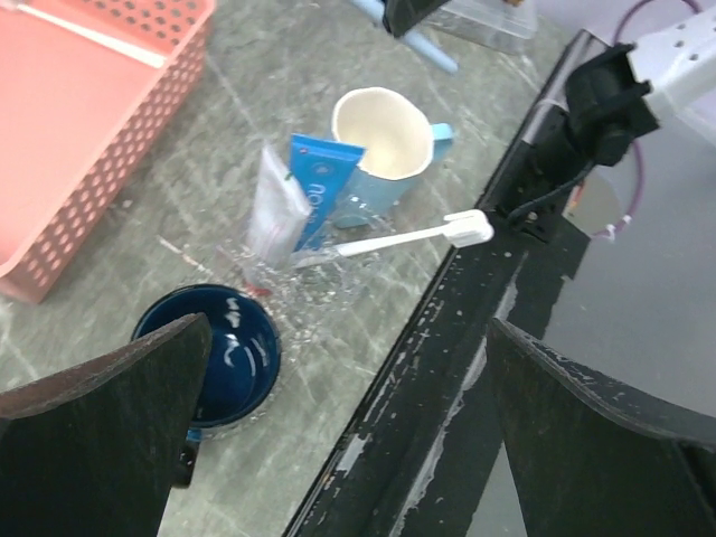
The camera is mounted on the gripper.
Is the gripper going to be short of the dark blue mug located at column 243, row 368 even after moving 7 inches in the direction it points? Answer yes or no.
No

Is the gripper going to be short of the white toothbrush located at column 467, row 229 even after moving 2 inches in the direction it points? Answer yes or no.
Yes

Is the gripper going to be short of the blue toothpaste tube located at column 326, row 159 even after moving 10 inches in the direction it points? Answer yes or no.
No

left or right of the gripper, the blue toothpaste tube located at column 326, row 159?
Left

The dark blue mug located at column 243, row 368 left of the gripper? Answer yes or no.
Yes

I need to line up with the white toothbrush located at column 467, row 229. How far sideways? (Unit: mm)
71 millimetres to the right

